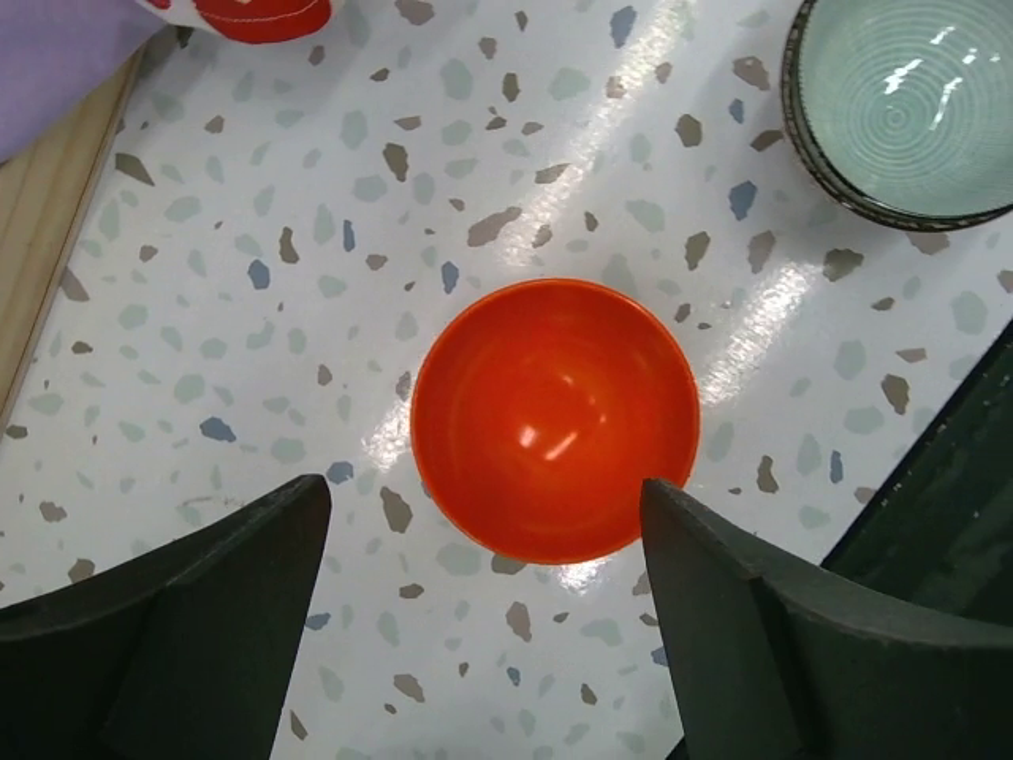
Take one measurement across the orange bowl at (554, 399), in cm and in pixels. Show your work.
True size ≈ 11.1 cm
Edge pixels: (460, 527), (645, 310)
Size in pixels = √((645 − 460)² + (527 − 310)²) = 285 px
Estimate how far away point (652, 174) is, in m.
0.303
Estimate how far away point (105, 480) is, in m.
0.350
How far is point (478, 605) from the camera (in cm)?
33.3
